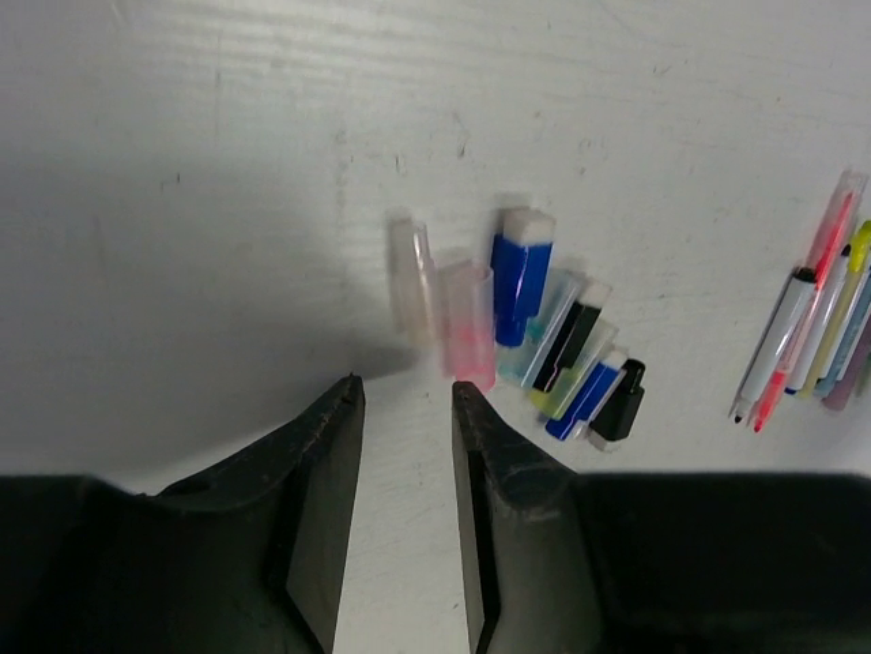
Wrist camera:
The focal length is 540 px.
> In this wrist-cam shot, is the pink pen @ (839, 218) right of the fingers? Reply YES or NO.
YES
> Is it the blue pen @ (524, 244) or the yellow pen @ (860, 244) that's closer to the gripper fingers? Tell me briefly.
The blue pen is nearer.
> Give me the range from the camera to the pink pen @ (839, 218). Report lengths in inches. Round it. Tell me briefly.
That's 9 inches.
